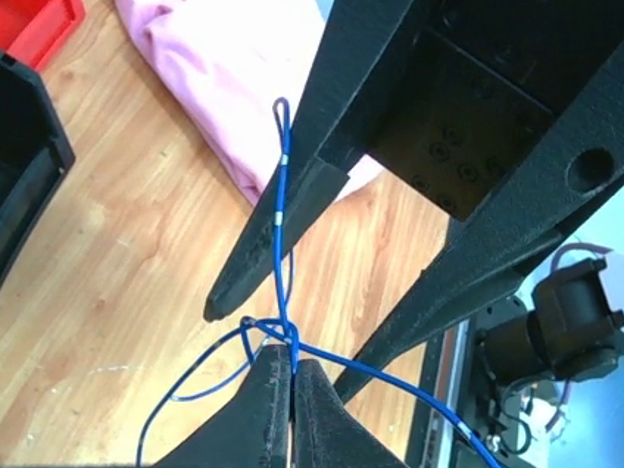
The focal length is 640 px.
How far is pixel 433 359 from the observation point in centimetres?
57.1

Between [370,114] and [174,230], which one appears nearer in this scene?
[370,114]

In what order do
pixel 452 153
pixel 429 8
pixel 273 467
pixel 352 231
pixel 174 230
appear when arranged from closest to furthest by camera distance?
pixel 273 467 < pixel 429 8 < pixel 452 153 < pixel 174 230 < pixel 352 231

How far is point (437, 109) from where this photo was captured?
6.92 inches

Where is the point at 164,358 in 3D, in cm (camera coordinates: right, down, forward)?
(-9.7, 8.1, 40.8)

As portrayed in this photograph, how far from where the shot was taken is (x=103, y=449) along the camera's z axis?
35.6 cm

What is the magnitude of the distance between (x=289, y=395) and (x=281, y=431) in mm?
18

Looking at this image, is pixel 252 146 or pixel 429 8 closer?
pixel 429 8

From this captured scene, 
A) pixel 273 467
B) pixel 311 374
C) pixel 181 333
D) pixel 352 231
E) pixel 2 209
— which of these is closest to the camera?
pixel 273 467

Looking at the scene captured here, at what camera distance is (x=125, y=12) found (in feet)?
1.72

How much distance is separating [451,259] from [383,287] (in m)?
0.44

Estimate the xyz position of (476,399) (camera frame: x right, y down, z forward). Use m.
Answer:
(0.147, 0.149, 0.564)

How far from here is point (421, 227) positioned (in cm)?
65.2

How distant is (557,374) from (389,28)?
462 mm

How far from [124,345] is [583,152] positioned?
0.33 m

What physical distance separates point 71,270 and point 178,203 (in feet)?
0.35

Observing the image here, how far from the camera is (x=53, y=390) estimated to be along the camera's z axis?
35.6 centimetres

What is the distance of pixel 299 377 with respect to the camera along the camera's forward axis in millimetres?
120

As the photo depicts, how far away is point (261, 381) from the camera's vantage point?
0.378ft

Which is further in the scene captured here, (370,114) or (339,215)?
(339,215)

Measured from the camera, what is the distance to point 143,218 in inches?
17.78

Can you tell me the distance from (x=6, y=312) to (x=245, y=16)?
1.145 ft

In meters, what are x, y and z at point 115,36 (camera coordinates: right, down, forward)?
(-0.159, -0.159, 0.522)
